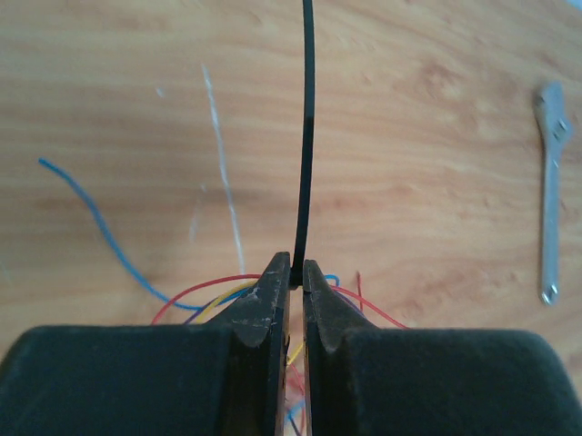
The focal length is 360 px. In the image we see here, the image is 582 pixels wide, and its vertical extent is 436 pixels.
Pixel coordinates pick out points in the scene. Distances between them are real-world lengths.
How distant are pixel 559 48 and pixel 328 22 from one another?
1.213 ft

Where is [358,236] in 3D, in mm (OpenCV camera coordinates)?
(43, 11, 247)

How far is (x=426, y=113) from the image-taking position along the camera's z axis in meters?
0.293

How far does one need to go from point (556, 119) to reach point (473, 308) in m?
0.245

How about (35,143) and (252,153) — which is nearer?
(35,143)

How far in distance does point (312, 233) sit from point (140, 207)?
103mm

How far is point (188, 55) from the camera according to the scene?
0.191 m

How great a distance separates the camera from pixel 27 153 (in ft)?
0.497

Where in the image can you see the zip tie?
[306,136]

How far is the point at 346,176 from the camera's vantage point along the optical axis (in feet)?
0.801

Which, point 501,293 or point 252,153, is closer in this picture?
point 252,153

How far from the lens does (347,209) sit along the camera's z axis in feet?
0.797

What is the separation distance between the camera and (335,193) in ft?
0.781

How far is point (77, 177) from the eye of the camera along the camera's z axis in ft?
0.527

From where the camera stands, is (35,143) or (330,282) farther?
(330,282)

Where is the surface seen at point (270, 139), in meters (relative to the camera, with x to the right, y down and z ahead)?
(-0.016, -0.049, 0.215)

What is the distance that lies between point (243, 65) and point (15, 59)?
108mm

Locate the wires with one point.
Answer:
[202,307]

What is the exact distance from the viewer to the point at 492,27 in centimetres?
35.8
